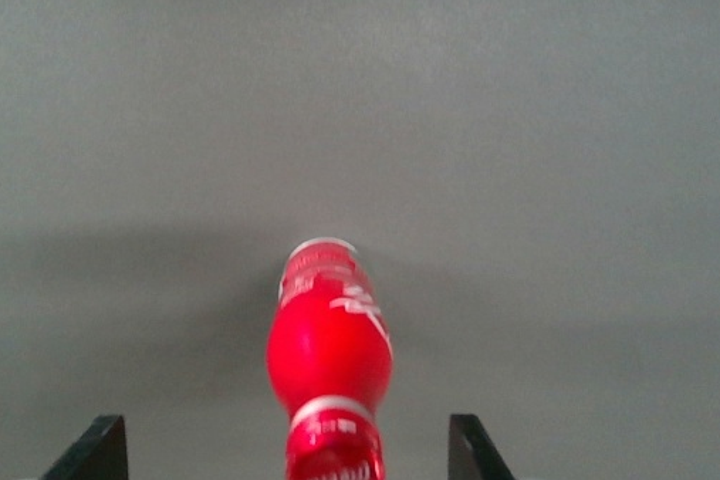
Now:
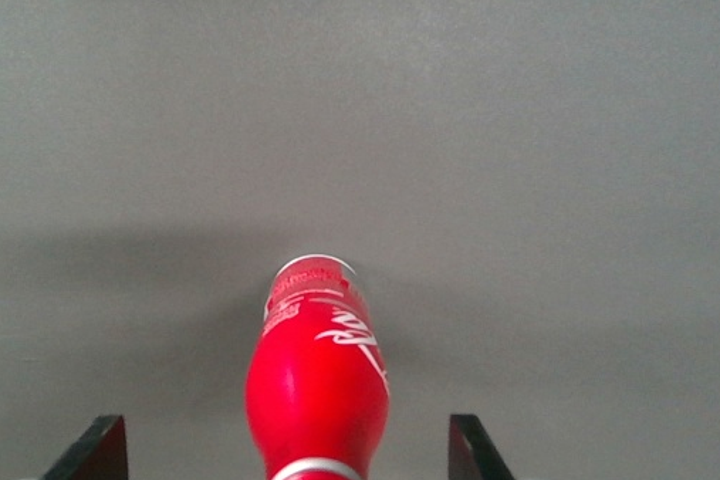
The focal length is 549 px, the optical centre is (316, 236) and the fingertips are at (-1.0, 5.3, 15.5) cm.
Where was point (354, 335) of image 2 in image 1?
[362, 304]
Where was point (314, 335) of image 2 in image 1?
[327, 305]
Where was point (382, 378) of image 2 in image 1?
[387, 342]
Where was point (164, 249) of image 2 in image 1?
[183, 236]
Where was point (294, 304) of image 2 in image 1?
[308, 280]
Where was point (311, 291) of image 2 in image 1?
[323, 268]
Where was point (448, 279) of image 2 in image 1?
[448, 264]
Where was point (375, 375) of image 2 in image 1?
[381, 339]
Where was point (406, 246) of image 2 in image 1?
[409, 232]
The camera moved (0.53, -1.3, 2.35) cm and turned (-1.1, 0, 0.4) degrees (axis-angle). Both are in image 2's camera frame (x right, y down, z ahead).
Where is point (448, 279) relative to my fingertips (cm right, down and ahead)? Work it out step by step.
Same point in image 1: (448, 264)
Lens distortion: small
With the camera's turn undone = (448, 264) rotated by (1.1, 0, -0.4) degrees = (448, 253)
Disparity in y = 253 - 279 = -26 px
Pixels from centre = 253 - 236 = 17 px
Depth = (focal length × move down - pixels from centre × move ahead) / disparity = (549 × (-1.3) - 17 × 2.35) / (-26) = (-713.7 - 39.95) / (-26) = -753.65 / (-26) = 29.0 cm
Right of the camera = (x - centre x) × depth / focal length = (448 - 316) × 29.0 / 549 = 7.0 cm
Down from the camera = (y - centre y) × depth / focal length = (279 - 236) × 29.0 / 549 = 2.3 cm
From the fingertips = (right, down, depth) - fingertips = (7.0, 2.3, 29.0) - (-1.0, 5.3, 15.5) = (8.0, -3.0, 13.5) cm
Between the fingers? no
